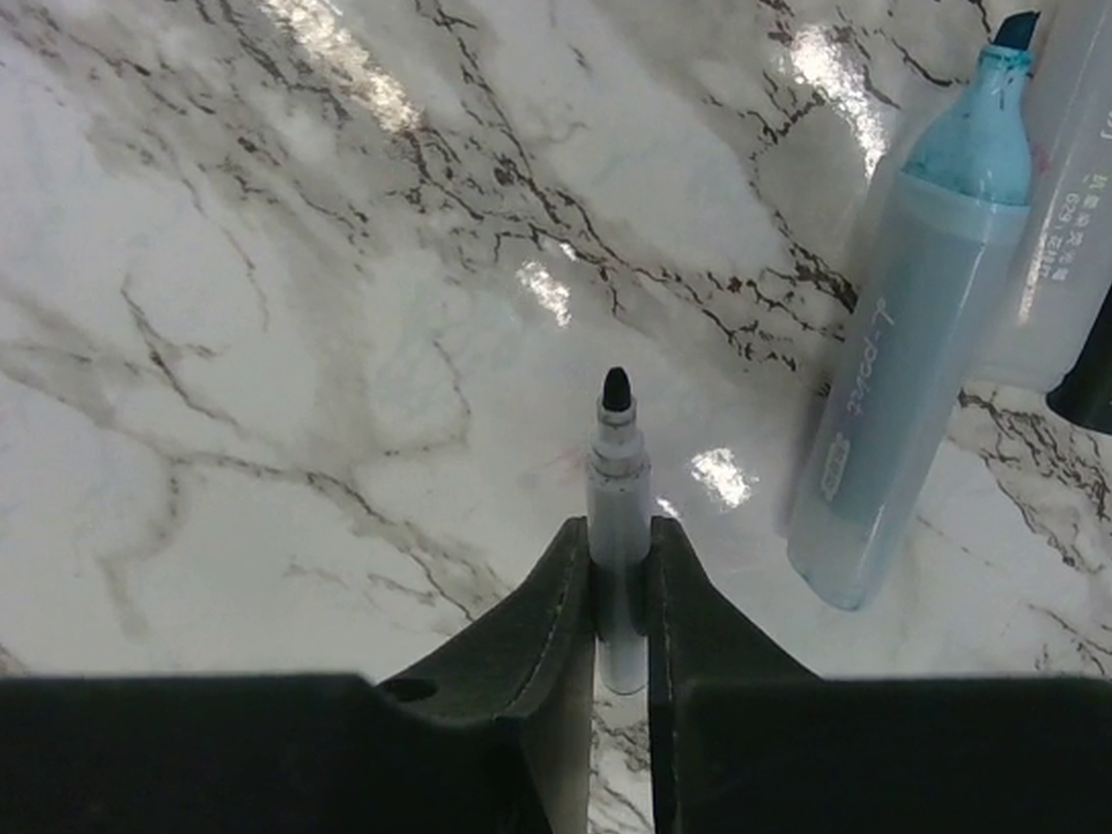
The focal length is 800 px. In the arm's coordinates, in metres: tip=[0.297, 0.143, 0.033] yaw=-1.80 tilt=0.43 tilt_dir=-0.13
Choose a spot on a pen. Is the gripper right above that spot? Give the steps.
Pen: pixel (619, 492)
Going straight down, the gripper lands at: (625, 536)
Error right in the image ~ 0.002 m
Error up in the image ~ 0.023 m
Image right, in the arm's axes = (cos(yaw), sin(yaw)) = (cos(-1.80), sin(-1.80)) = (-0.227, -0.974)
Image up, in the arm's axes = (-sin(yaw), cos(yaw)) = (0.974, -0.227)
Move = error right * image right + error up * image up = 0.002 * (-0.227, -0.974) + 0.023 * (0.974, -0.227) = (0.022, -0.007) m
Goal = tip + move = (0.297, 0.143) + (0.022, -0.007) = (0.319, 0.136) m
Length of the move = sqrt(0.022**2 + (-0.007)**2) = 0.023 m
Lined up (within 0.02 m)? 0.023 >= 0.02, so no
